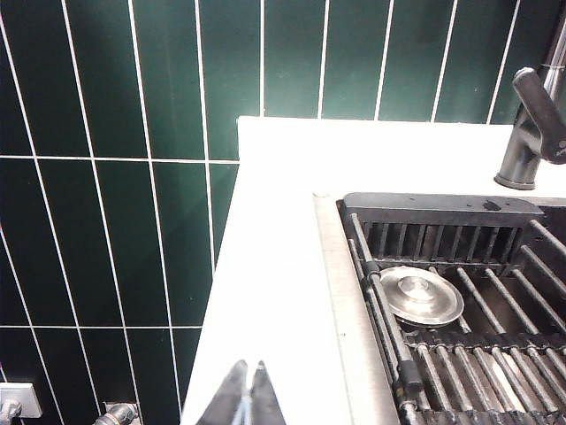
Q1. For this image, determine the depth of the round metal drain cover seen at (422, 297).
a. 22.0 inches
b. 32.5 inches
c. 48.1 inches
d. 14.9 inches
A1. d

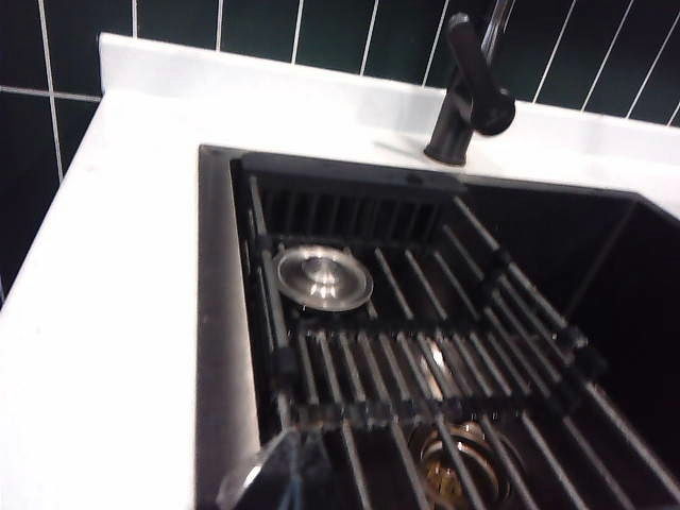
Q2. For this image, determine the depth of the drain strainer seen at (324, 278).
a. 7.3 inches
b. 15.0 inches
A2. b

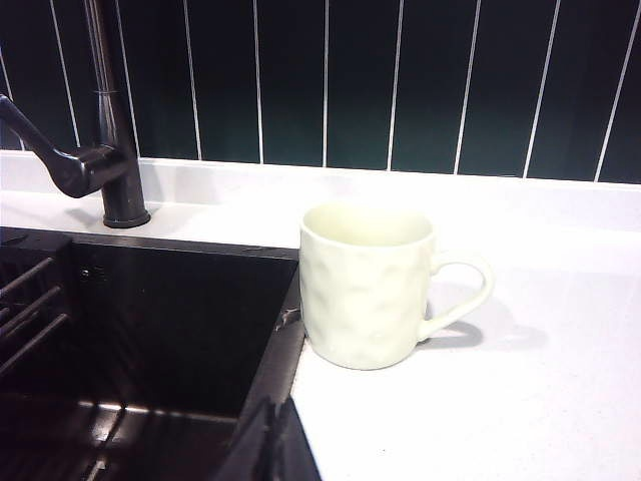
Q3. For this image, determine the depth of the sink seen at (282, 346).
a. 4.1 inches
b. 7.1 inches
c. 12.4 inches
d. 2.3 inches
A3. c

